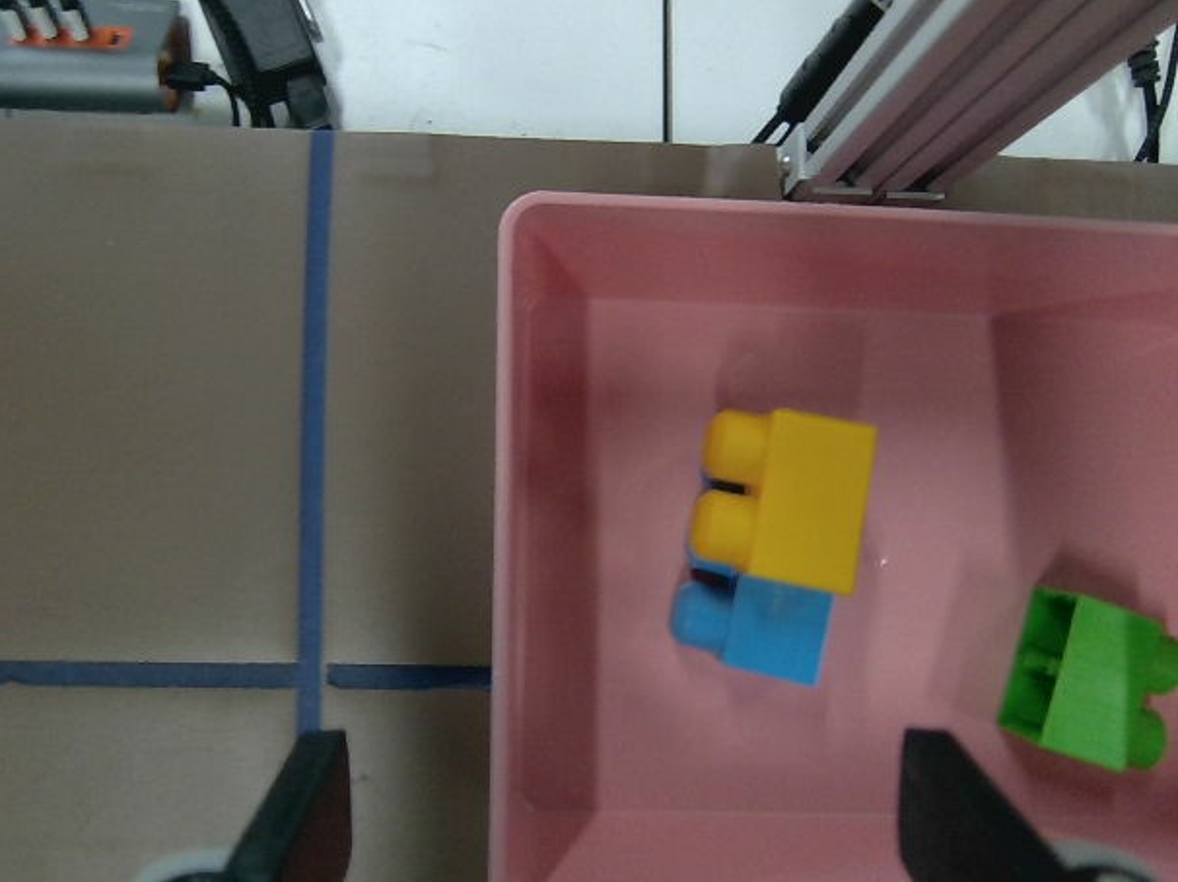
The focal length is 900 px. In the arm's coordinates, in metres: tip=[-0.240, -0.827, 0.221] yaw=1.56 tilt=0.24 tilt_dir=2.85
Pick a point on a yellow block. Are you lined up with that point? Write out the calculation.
Yellow block: at (792, 531)
Going straight down, the gripper lands at: (562, 622)
Gap right in the image ≈ 0.077 m
Gap up in the image ≈ 0.036 m
Image right, in the arm's axes = (cos(yaw), sin(yaw)) = (cos(1.56), sin(1.56)) = (0.011, 1.000)
Image up, in the arm's axes = (-sin(yaw), cos(yaw)) = (-1.000, 0.011)
Move = gap right × image right + gap up × image up = 0.077 × (0.011, 1.000) + 0.036 × (-1.000, 0.011) = (-0.035, 0.077) m
New position = tip + move = (-0.240, -0.827) + (-0.035, 0.077) = (-0.275, -0.750) m
Length of the move = √((-0.035)² + 0.077²) = 0.085 m
Lined up (within 0.02 m)? 0.085 ≥ 0.02, so no
